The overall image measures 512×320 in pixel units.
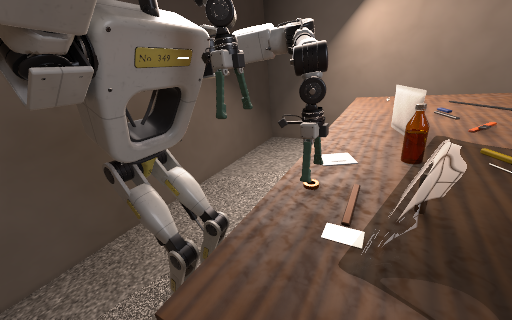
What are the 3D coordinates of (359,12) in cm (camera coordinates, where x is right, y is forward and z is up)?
(133.3, 280.2, 189.9)

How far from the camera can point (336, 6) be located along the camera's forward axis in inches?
114.12

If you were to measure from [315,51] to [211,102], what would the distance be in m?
2.20

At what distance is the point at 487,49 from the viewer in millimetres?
2373

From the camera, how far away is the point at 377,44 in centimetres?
283.1

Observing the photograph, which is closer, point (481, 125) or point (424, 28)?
point (481, 125)

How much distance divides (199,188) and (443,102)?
2.06 m

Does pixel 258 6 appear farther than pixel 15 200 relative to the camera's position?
Yes

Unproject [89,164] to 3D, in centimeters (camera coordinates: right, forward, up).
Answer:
(-120.7, 157.8, -3.3)

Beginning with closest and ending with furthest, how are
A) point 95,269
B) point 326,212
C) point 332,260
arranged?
point 332,260
point 326,212
point 95,269

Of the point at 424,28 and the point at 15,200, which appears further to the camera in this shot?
the point at 424,28

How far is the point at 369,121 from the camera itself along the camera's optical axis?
1.46 meters

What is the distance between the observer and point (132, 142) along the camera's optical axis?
795mm

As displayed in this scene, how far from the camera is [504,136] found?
989 millimetres

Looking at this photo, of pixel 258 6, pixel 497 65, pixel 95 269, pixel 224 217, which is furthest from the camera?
pixel 258 6

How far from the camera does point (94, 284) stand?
55.09 inches

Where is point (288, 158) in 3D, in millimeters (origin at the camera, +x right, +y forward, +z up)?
(456, 3053, 21)

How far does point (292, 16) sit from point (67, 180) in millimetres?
3371

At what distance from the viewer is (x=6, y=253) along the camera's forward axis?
1265 mm

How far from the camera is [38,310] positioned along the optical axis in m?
1.27

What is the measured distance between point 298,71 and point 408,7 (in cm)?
302.7

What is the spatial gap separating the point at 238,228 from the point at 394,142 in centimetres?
90.2

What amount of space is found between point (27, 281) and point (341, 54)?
3.86 m
